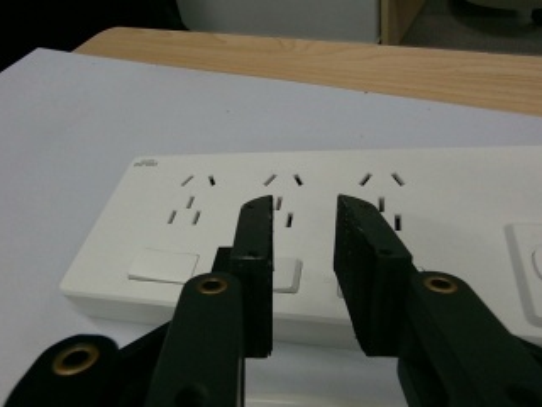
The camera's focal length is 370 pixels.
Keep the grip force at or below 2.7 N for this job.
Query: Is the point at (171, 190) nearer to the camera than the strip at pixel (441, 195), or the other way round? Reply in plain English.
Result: It looks like the strip at pixel (441, 195) is nearer.
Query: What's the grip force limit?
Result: The grip force limit is 2.7 N.
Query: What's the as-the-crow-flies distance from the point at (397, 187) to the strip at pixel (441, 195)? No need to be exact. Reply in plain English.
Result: That's roughly 2 centimetres.
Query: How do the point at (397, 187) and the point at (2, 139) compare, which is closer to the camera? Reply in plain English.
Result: Pretty sure it's the point at (397, 187).
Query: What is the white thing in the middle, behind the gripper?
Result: A power strip.
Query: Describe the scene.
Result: A black two-fingered gripper reaches toward a white power strip with several sockets and switches. The strip rests on a pale, plain surface, with a light wood edge behind it. Part of a dim room shows at the top.
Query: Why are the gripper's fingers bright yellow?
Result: They're black, not yellow.
